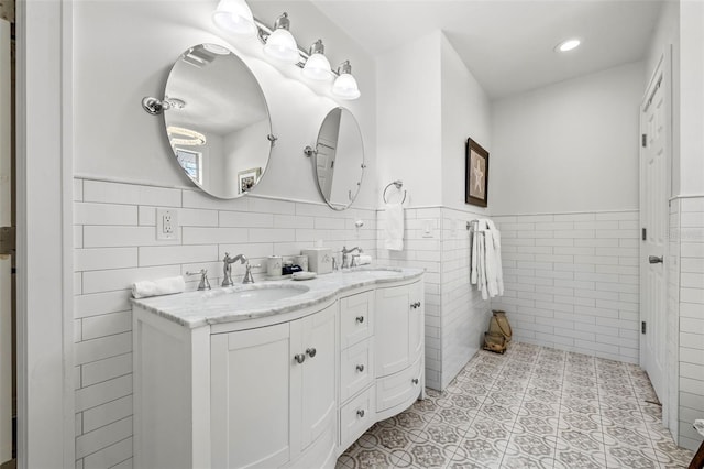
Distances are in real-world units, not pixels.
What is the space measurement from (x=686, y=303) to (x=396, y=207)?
1.71 meters

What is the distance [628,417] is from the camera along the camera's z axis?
6.26 feet

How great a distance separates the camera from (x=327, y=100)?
2.12 metres

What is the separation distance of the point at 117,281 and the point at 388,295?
1.22 m

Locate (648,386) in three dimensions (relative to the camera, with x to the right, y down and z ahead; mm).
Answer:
(2180, 1120, 2295)

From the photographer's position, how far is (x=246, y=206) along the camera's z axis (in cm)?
161

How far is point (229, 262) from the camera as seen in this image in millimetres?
1446

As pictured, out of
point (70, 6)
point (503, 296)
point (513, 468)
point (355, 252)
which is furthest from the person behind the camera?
point (503, 296)

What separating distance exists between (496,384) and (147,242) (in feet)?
8.03

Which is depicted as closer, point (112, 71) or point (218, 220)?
point (112, 71)

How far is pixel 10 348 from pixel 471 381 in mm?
2572

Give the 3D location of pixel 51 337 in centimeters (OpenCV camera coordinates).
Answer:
(-98, 34, 102)

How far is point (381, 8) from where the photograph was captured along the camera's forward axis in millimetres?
2047

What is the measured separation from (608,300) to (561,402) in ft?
4.29

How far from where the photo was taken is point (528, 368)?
2.63 metres

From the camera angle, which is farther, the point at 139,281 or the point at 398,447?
the point at 398,447

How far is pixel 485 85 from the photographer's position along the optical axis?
3.14 metres

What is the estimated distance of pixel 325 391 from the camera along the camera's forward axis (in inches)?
49.1

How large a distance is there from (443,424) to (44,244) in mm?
2073

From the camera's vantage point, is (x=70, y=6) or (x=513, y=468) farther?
(x=513, y=468)

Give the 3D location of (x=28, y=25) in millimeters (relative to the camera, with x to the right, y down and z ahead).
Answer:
(-1038, -668, 1000)

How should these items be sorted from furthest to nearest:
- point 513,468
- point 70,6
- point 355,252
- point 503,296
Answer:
point 503,296
point 355,252
point 513,468
point 70,6

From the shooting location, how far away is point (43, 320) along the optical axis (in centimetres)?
100
